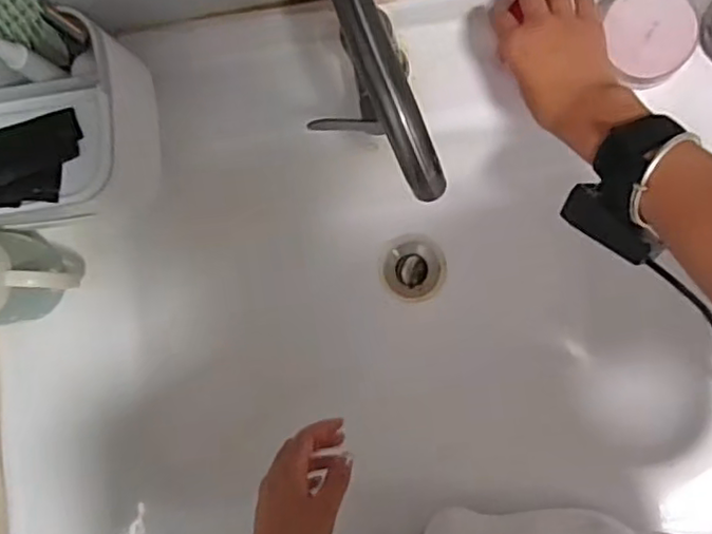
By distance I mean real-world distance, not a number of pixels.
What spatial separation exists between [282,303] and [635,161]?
1.159 feet

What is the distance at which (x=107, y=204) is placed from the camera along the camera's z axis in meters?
0.60

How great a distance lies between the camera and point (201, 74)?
61.4cm

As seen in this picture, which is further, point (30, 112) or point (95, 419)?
point (95, 419)

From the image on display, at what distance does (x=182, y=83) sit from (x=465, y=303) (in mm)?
362

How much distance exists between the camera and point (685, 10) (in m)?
0.54

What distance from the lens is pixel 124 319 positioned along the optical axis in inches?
24.51

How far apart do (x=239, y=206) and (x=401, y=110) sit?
295mm

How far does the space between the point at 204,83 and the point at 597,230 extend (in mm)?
369

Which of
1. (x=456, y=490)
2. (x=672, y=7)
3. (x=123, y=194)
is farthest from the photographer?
(x=456, y=490)

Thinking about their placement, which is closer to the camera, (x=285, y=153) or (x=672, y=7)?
(x=672, y=7)

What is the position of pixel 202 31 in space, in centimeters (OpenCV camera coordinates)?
(-13.7, -21.0, 61.3)

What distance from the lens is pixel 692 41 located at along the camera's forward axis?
537 millimetres

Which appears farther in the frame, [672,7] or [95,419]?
[95,419]

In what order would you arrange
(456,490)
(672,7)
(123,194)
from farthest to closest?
(456,490) → (123,194) → (672,7)

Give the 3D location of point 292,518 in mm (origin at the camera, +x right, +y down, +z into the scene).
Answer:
(-43, 172, 446)

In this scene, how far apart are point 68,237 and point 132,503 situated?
0.878ft

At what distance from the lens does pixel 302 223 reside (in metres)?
0.64

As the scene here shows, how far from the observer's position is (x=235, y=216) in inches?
24.85

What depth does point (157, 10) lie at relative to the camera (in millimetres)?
595

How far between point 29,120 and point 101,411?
26.1 centimetres

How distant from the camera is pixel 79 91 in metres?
0.52

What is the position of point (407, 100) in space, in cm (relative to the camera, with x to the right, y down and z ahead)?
(2.8, -9.1, 37.0)
